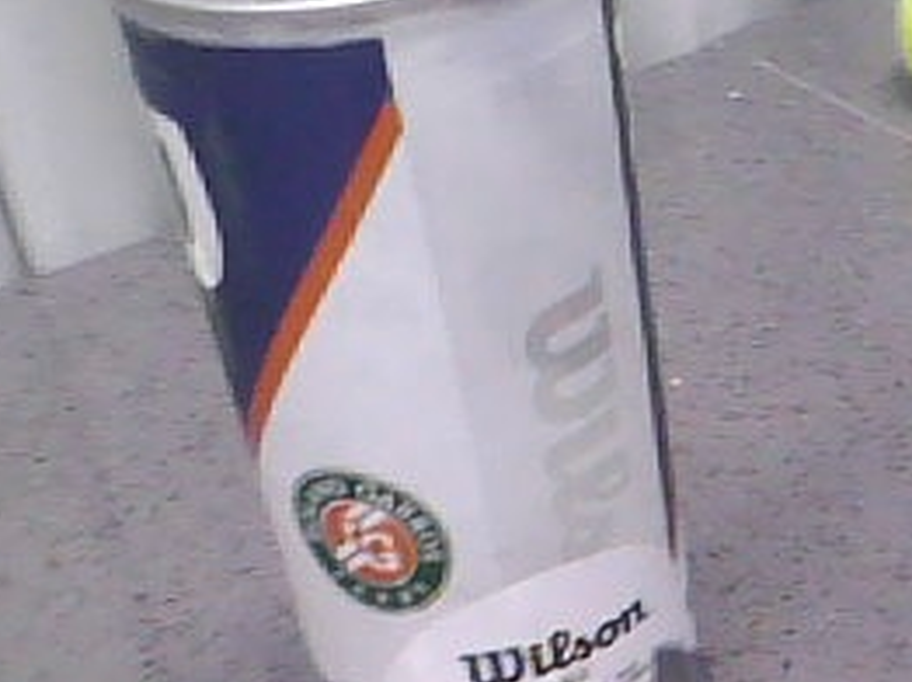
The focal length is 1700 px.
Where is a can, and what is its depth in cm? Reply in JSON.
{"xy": [367, 12], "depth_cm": 22.2}
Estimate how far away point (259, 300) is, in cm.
25.3
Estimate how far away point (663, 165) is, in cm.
62.6
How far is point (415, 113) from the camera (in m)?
0.232
